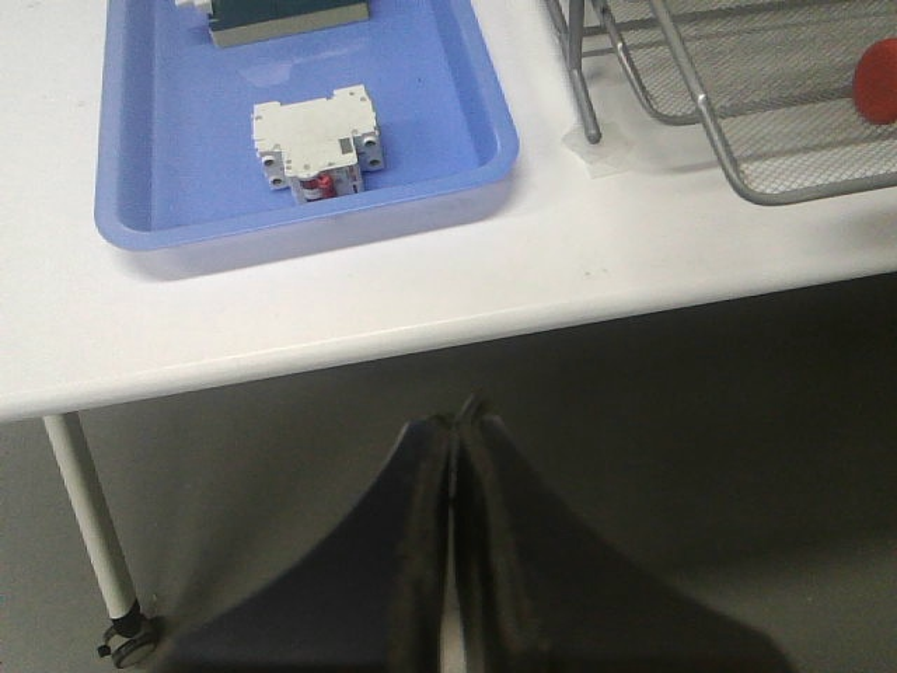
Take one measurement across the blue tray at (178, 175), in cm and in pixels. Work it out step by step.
True size: about 26.5 cm
Edge pixels: (101, 124), (512, 124)
Size in pixels = 512 - 101 = 411 px
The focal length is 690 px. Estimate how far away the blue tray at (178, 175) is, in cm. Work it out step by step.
Depth = focal length * true size / size in pixels = 690 * 26.5 / 411 = 44.5 cm
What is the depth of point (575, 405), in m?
1.146
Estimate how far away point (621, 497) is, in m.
1.077
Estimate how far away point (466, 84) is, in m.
0.471
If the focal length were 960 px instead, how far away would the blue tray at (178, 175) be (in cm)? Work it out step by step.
Depth = focal length * true size / size in pixels = 960 * 26.5 / 411 = 61.9 cm
